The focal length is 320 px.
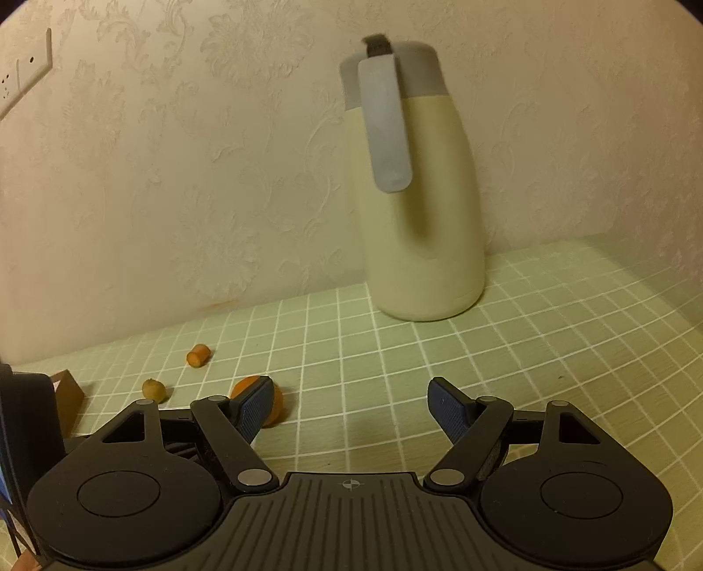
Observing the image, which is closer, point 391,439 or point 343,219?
point 391,439

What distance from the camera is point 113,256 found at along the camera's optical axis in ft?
1.33

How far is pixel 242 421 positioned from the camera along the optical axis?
0.323ft

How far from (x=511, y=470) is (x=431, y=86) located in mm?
278

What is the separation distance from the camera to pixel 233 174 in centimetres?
37.2

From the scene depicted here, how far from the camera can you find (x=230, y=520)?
44 millimetres

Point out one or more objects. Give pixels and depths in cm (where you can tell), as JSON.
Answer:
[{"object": "orange", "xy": [274, 406]}, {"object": "jug", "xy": [417, 211], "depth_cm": 26.5}, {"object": "small fruit", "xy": [154, 389], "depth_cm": 28.9}, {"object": "wall socket", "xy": [27, 70]}]

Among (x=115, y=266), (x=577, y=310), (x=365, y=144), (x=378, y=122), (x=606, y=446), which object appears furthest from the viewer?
(x=115, y=266)

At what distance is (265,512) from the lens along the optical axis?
47 millimetres

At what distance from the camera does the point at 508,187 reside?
15.55 inches

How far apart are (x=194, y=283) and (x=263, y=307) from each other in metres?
0.12

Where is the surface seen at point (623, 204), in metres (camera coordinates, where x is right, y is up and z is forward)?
(0.474, 0.171, 0.406)

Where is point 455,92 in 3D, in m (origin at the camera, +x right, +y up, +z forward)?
(0.131, 0.261, 0.334)

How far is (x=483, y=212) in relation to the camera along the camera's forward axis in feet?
1.35

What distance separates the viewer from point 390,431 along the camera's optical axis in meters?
0.23

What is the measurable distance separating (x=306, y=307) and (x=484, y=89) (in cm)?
36.6

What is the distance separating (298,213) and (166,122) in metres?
0.22
